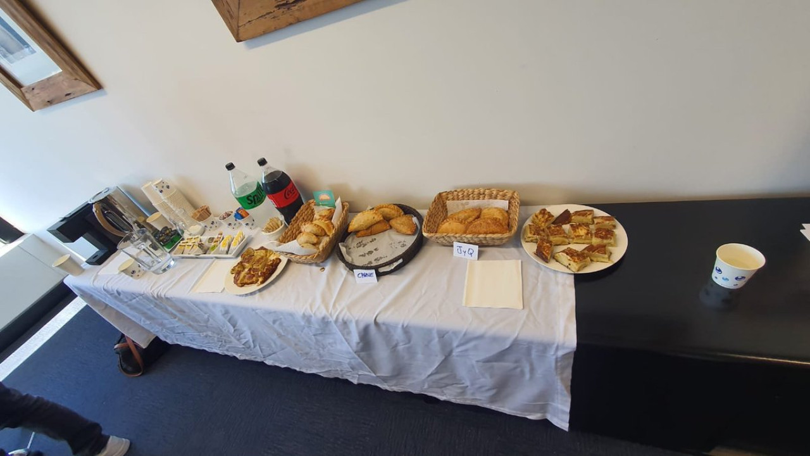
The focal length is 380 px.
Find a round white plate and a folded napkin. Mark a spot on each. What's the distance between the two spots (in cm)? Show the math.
Round white plate: at (557, 248), depth ~ 102.9 cm
Folded napkin: at (494, 285), depth ~ 99.6 cm
Offset across the image ~ 20.4 cm
Depth offset = 102.9 - 99.6 = 3.3 cm
Distance = sqrt(offset across the image**2 + depth offset**2) = sqrt(20.4**2 + 3.3**2) = 20.7 cm
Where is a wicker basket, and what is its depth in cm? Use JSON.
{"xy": [470, 195], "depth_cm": 119.8}
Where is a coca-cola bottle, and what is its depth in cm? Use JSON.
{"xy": [280, 190], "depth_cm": 130.6}
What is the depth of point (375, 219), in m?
1.21
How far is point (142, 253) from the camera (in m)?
1.47
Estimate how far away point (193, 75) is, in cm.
123.8
